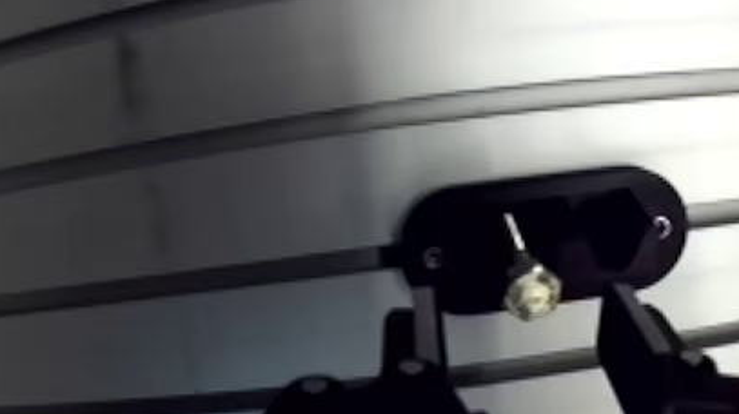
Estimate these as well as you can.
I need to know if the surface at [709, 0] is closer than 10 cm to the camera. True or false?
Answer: false
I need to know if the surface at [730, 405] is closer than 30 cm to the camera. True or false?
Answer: true
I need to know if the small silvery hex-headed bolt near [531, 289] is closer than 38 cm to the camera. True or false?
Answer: true
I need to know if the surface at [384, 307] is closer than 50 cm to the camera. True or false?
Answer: true
